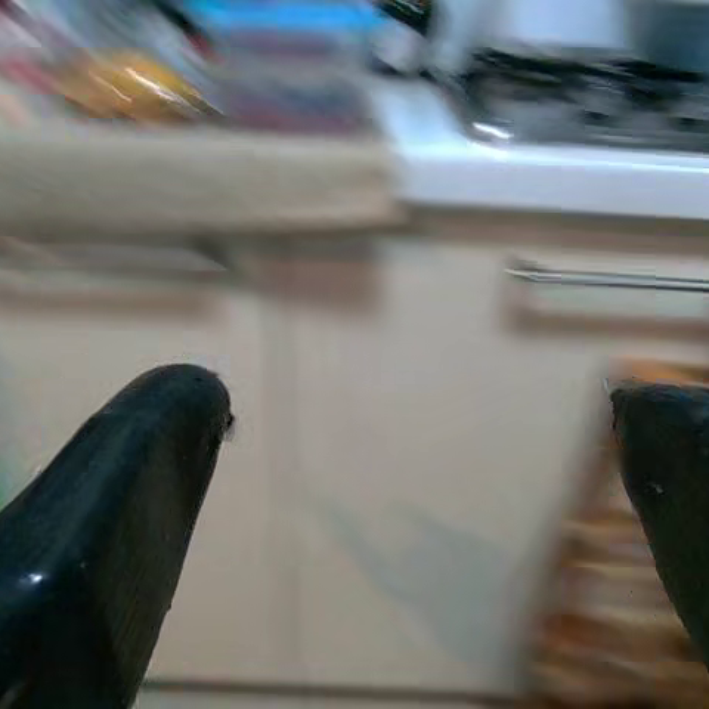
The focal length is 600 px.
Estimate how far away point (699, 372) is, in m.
0.490
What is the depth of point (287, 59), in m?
0.386
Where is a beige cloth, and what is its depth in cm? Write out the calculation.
Location: (146, 183)
Edge pixels: (156, 236), (161, 129)
Size in pixels = √((161 − 156)² + (236 − 129)²) = 107 px
Actual size ≈ 7.3 cm
Depth = focal length × actual size / size in pixels = 600 × 7.3 / 107 = 40.9 cm
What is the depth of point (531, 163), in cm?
40.2
